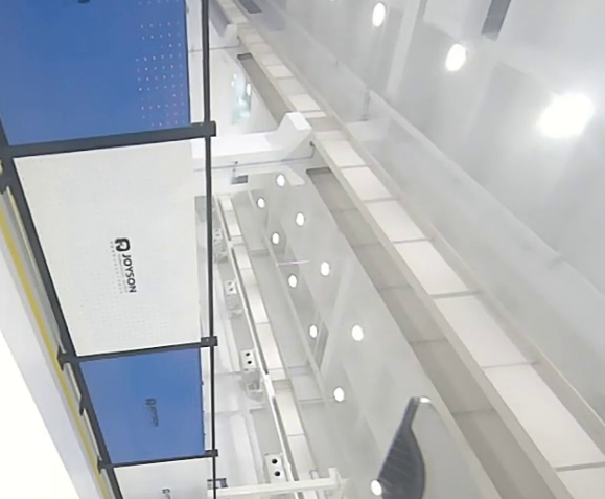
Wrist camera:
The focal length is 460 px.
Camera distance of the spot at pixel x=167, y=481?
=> approximately 271 cm
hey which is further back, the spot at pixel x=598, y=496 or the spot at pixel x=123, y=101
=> the spot at pixel x=598, y=496
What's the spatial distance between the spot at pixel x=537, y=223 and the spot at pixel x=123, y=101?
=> approximately 374 cm
